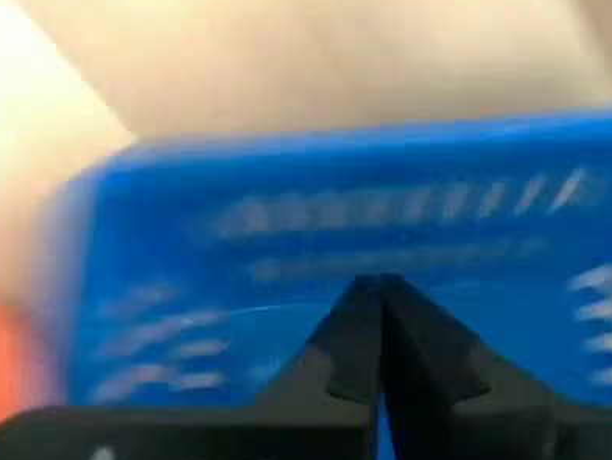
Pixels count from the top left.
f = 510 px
Q: Which one's further back, the point at (471,435) or the point at (513,111)?
A: the point at (513,111)
Q: Estimate the distance from the camera to the point at (611,106). A rough figure will do.
A: 11 cm
Q: If you stretched a string from the point at (471,435) straight to the point at (611,106), how long would it be? A rough figure will do.
A: 9 cm
Q: What is the depth value of the point at (306,367)? A rough figure will do.
A: 6 cm
Q: Need the farther of the point at (550,454) and the point at (587,55) from the camera.
A: the point at (587,55)
Q: From where this photo was taken, how far away is the point at (181,145)? A rough figure will do.
A: 12 cm
Q: What is the distance between the point at (513,111) and the point at (181,145), measured point to point? A rough figure will do.
A: 8 cm
